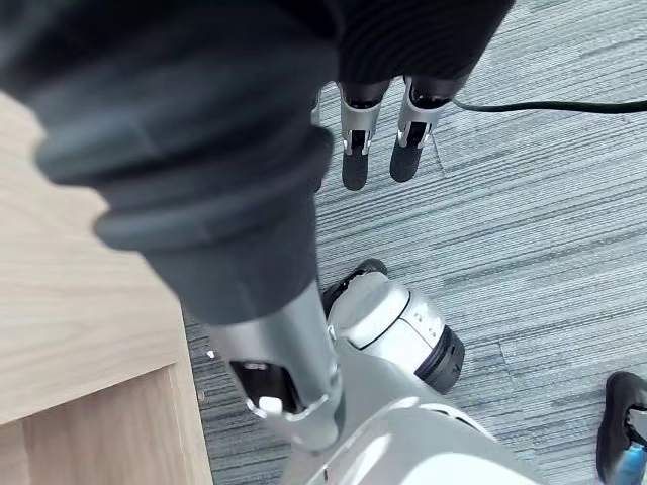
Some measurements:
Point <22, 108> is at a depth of 0.43 m.
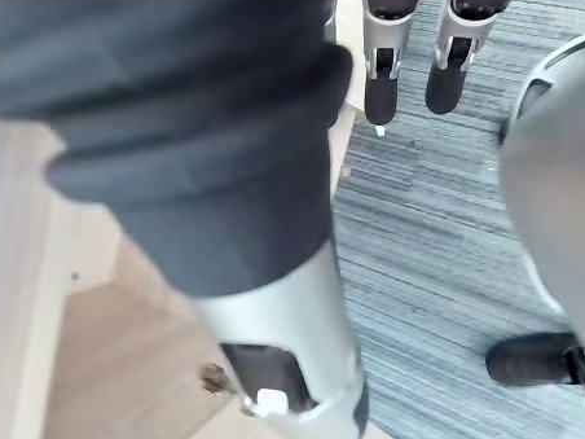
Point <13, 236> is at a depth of 0.26 m.
